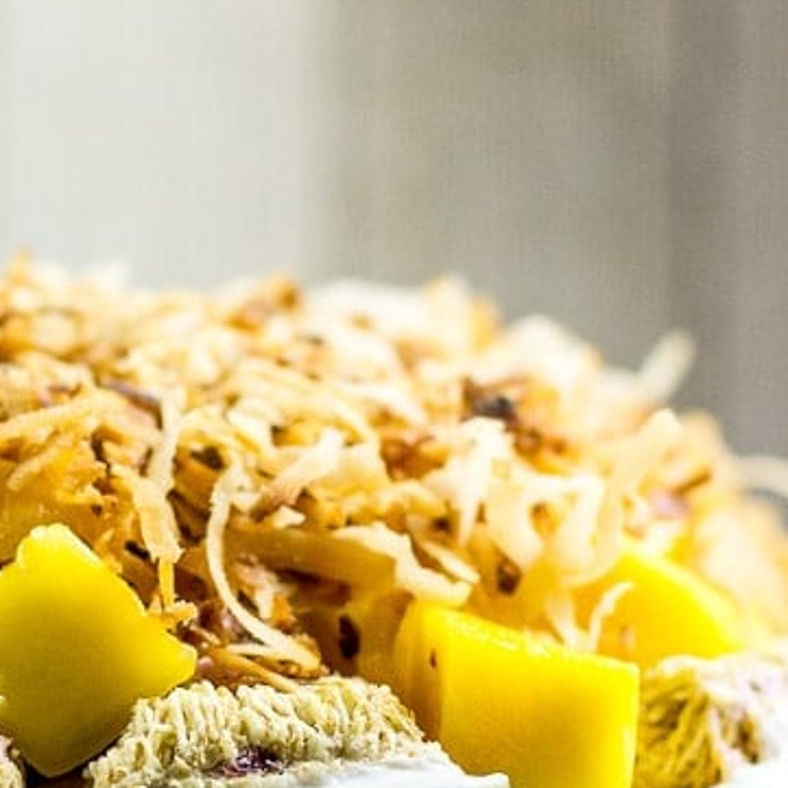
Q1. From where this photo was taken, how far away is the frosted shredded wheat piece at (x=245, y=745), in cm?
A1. The frosted shredded wheat piece at (x=245, y=745) lies at roughly 35.3 cm from the camera.

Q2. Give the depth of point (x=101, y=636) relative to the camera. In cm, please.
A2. The picture puts point (x=101, y=636) at a depth of 36.1 cm.

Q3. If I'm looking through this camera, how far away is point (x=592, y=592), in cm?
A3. From where the picture was taken, point (x=592, y=592) is about 39.3 cm away.

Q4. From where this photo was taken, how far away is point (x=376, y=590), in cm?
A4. The camera's distance to point (x=376, y=590) comes out to 38.0 cm.

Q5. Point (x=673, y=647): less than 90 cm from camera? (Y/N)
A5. Y

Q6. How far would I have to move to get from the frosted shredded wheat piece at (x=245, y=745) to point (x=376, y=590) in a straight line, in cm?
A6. distance from the frosted shredded wheat piece at (x=245, y=745) to point (x=376, y=590) is roughly 3.3 cm

